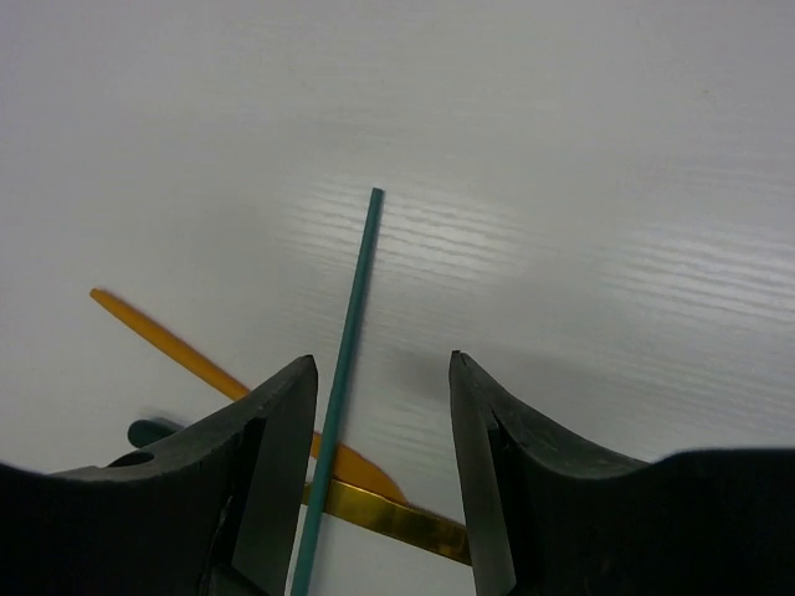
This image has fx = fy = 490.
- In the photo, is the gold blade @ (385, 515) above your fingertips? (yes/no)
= no
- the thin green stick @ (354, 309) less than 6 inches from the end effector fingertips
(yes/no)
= yes
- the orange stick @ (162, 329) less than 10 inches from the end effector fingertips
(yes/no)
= yes
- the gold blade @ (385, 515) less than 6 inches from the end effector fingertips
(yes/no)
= yes
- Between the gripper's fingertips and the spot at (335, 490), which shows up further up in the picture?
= the gripper's fingertips
